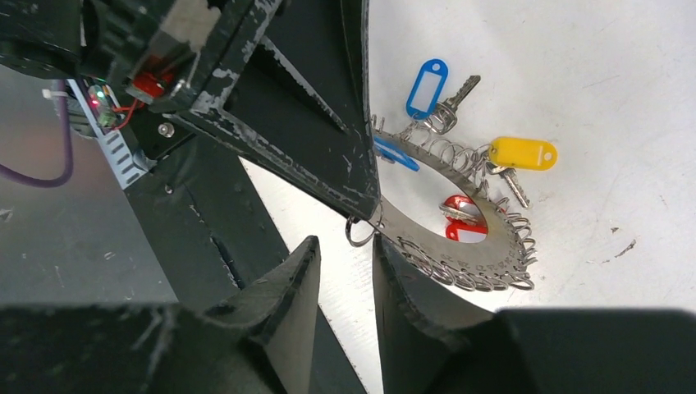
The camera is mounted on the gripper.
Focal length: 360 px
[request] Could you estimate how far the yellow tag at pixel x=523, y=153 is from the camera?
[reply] It's 26.2 cm away.
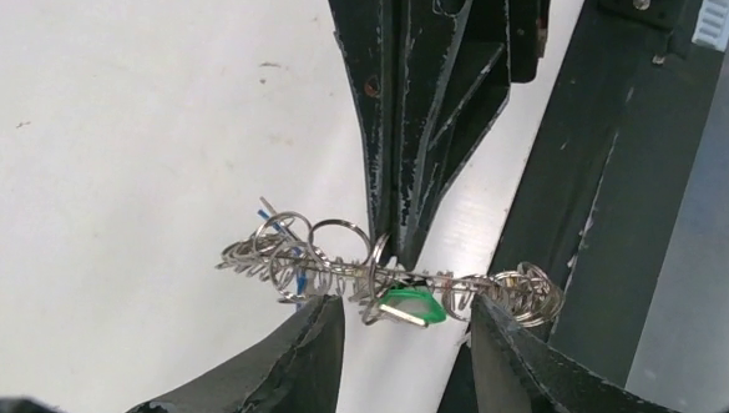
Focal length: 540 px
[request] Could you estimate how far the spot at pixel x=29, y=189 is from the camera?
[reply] It's 46.6 cm away.
